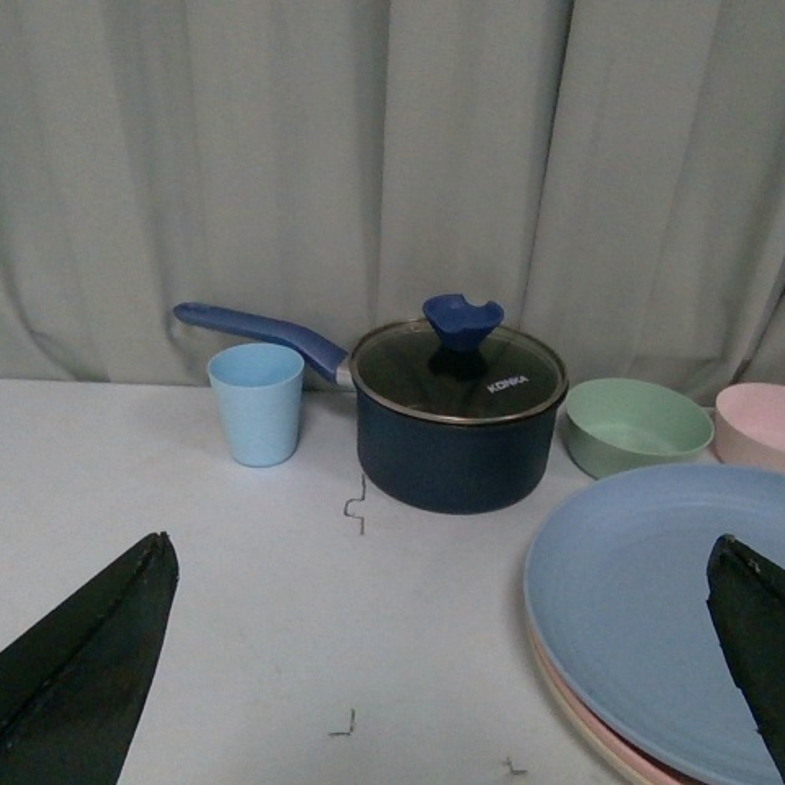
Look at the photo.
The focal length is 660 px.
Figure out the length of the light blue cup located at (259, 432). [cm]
Best guess, 10.3cm.
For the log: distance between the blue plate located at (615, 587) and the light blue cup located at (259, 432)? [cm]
They're about 28.5cm apart.
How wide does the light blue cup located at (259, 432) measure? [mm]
Somewhere near 64mm.
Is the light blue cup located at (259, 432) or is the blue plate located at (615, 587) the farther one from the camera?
I'd go with the light blue cup.
